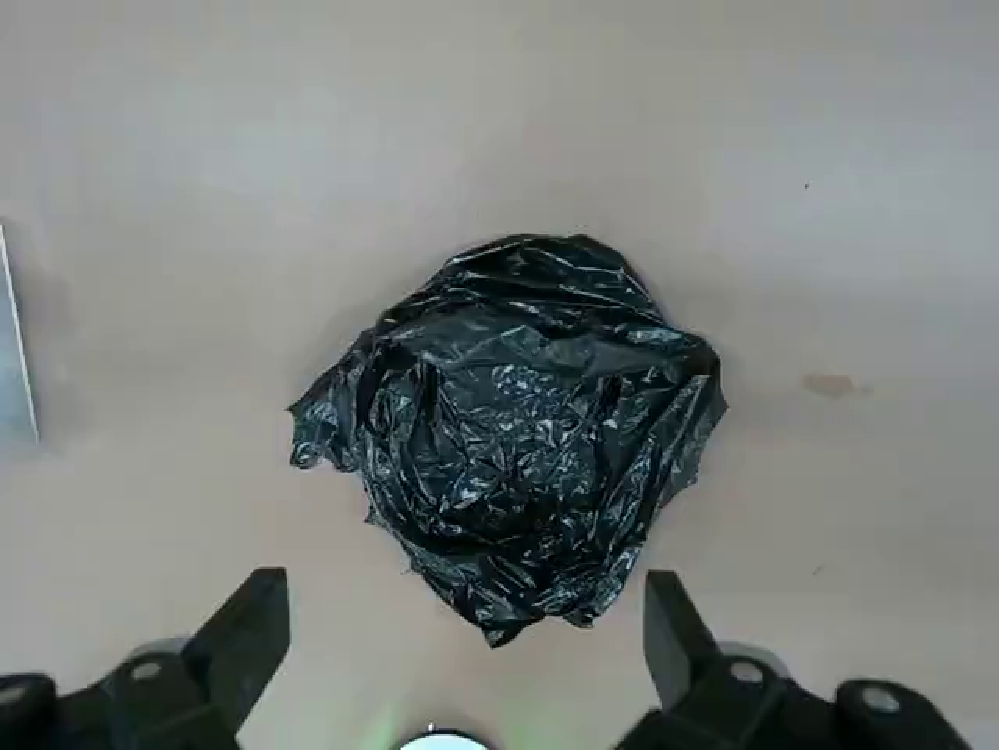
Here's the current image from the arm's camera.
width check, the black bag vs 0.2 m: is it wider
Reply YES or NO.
YES
